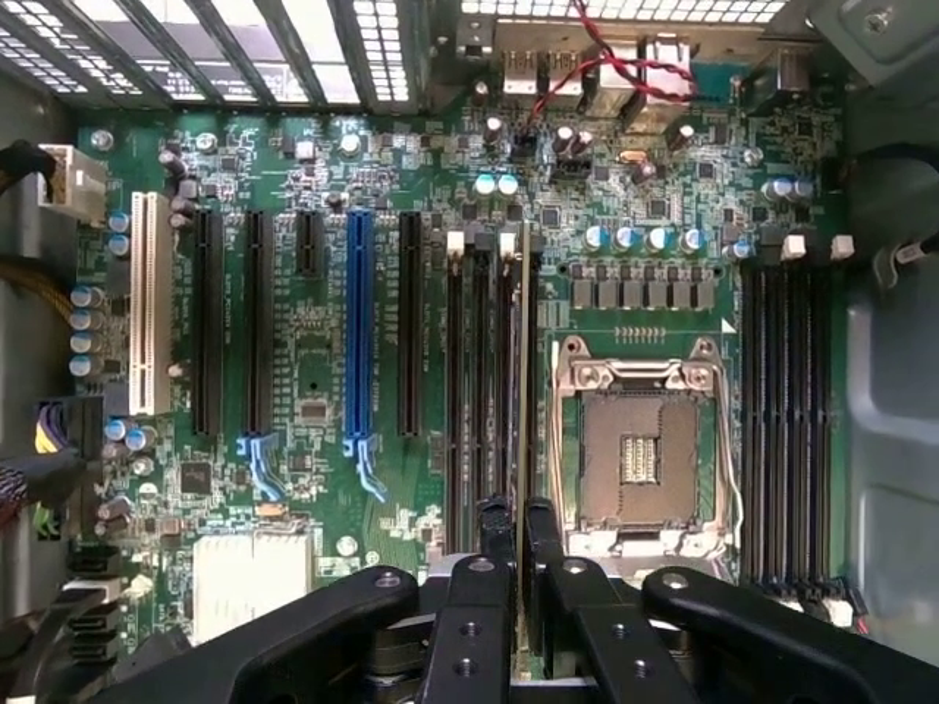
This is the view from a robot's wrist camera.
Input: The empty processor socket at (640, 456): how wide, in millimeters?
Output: 48 mm
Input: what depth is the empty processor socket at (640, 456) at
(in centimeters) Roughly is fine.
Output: 24 cm
